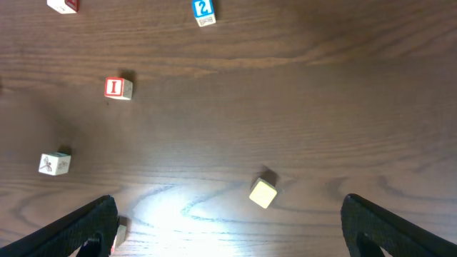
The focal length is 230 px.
Operator: In the real world, how wide is the block at (264, 192)?
Robot: Something like 34 mm.
